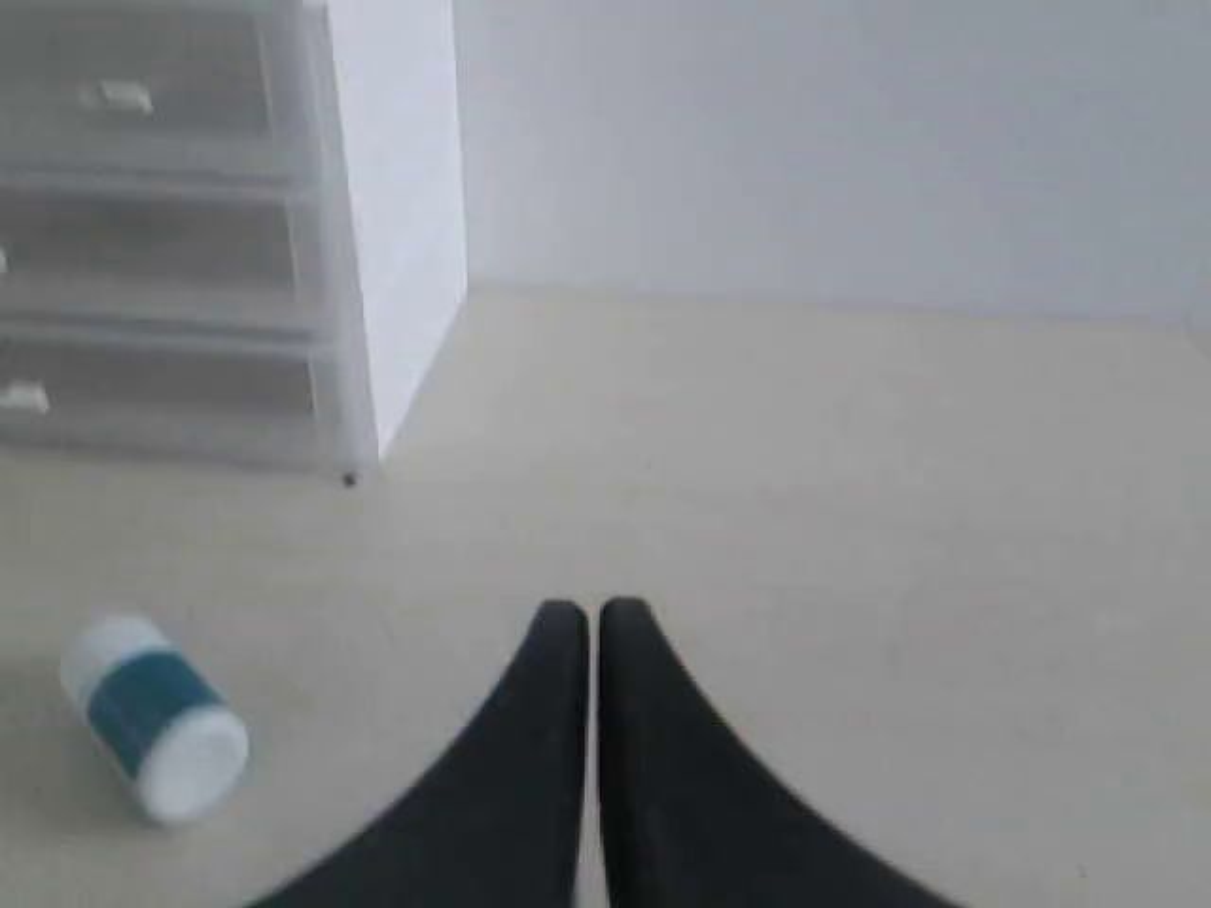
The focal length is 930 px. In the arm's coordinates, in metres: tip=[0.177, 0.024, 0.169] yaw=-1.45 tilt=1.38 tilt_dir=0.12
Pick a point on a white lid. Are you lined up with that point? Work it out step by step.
White lid: pixel (192, 770)
Spot straight below the gripper: below the picture
Offset right in the picture ~ -0.132 m
Offset up in the picture ~ 0.123 m
Picture right, in the arm's axes = (cos(yaw), sin(yaw)) = (cos(-1.45), sin(-1.45)) = (0.121, -0.993)
Picture up, in the arm's axes = (-sin(yaw), cos(yaw)) = (0.993, 0.121)
Move = offset right * picture right + offset up * picture up = -0.132 * (0.121, -0.993) + 0.123 * (0.993, 0.121) = (0.106, 0.146) m
Target = tip + move = (0.177, 0.024) + (0.106, 0.146) = (0.283, 0.170) m
Length of the move = sqrt(0.106**2 + 0.146**2) = 0.180 m
Lined up (within 0.02 m)? 0.180 >= 0.02, so no
